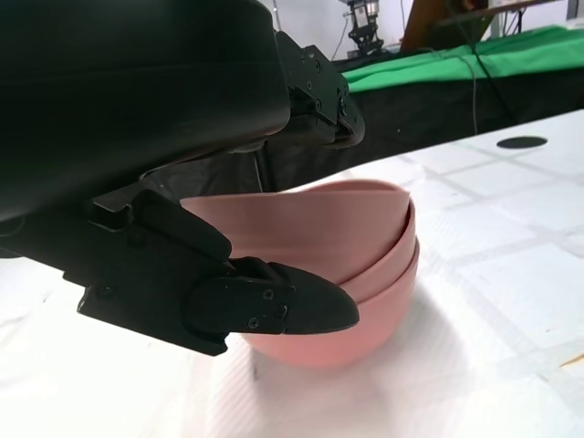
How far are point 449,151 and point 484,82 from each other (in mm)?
313

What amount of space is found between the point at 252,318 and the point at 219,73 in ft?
0.21

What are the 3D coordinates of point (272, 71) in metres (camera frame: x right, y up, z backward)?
(-0.005, 0.032, -0.078)

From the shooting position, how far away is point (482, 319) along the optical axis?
214 millimetres

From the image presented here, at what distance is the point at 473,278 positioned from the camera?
25.0 centimetres

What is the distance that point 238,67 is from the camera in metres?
0.07

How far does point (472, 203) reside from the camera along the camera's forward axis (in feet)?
1.18

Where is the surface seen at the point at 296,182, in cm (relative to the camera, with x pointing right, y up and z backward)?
(-0.2, 7.9, -76.9)

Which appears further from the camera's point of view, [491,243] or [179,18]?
[491,243]

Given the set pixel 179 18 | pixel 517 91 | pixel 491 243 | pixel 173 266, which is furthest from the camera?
pixel 517 91

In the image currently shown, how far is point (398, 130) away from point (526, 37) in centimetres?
37.9

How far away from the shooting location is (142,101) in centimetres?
6.0

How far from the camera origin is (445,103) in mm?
738

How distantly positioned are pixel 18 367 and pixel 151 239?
273mm

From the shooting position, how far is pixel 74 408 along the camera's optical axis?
219mm

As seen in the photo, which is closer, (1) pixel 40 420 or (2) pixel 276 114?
(2) pixel 276 114

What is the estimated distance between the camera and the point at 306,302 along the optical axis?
11.1cm

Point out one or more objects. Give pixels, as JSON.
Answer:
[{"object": "top bowl", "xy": [319, 224]}]
